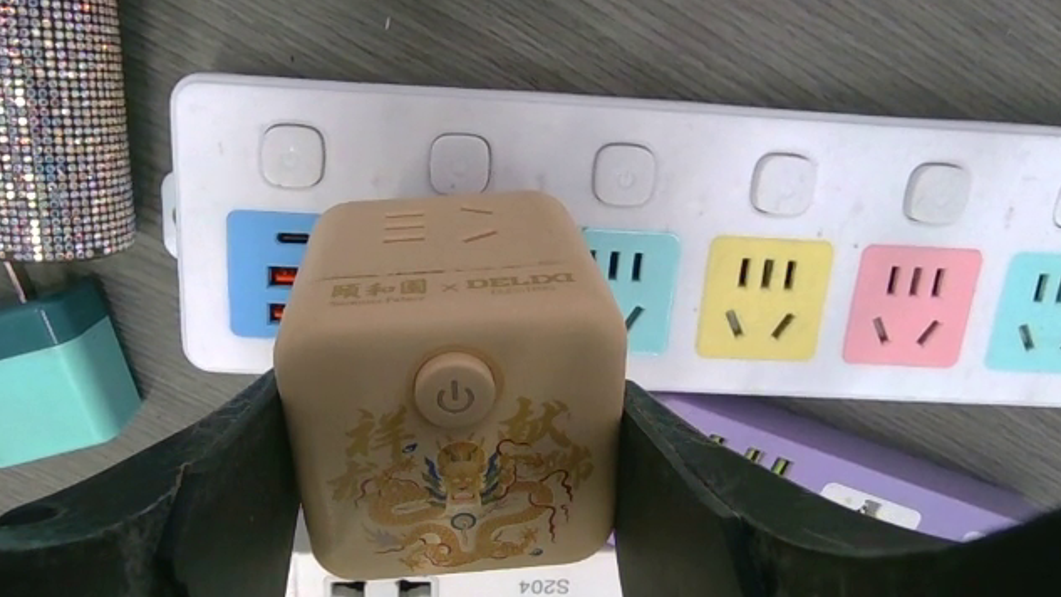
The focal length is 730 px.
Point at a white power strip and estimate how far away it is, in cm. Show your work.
Position in the image: (847, 255)
Opposite edges: (670, 389), (682, 104)
Size in pixels = sqrt((682 - 670)**2 + (389 - 104)**2) = 285 px
Physical size ~ 7.6 cm
Distance = focal length * physical size / size in pixels = 730 * 7.6 / 285 = 19.5 cm
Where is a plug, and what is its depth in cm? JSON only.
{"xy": [27, 356], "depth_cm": 19.5}
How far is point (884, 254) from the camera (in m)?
0.193
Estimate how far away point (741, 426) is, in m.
0.205
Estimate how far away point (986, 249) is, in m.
0.193
